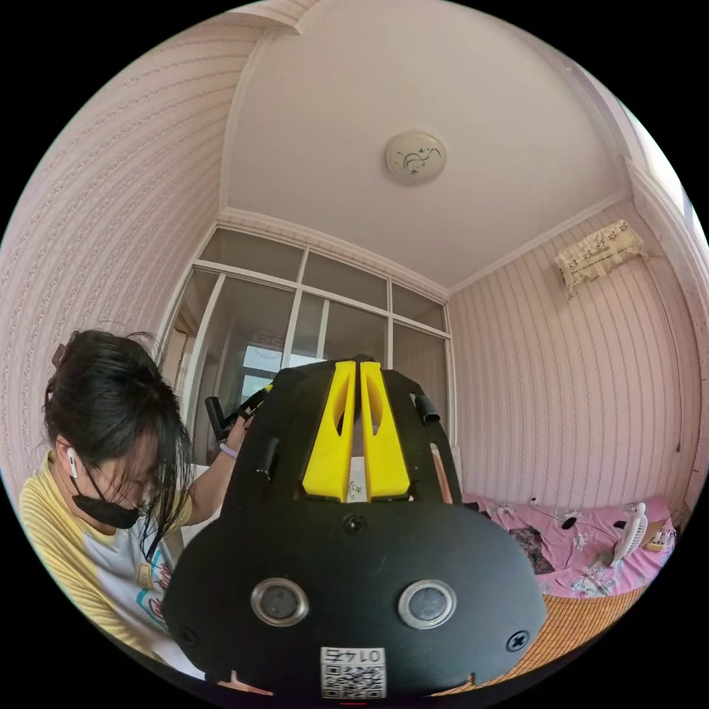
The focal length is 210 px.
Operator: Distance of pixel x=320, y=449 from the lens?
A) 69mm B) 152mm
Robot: A
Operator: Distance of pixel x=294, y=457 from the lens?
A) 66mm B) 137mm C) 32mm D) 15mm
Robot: A
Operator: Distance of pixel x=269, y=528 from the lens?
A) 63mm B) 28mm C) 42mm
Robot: C
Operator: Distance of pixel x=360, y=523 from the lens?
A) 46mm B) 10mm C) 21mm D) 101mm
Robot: A
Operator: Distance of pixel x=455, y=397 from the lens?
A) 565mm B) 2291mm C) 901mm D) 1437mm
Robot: B
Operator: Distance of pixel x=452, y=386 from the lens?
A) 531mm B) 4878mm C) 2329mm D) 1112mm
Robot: C
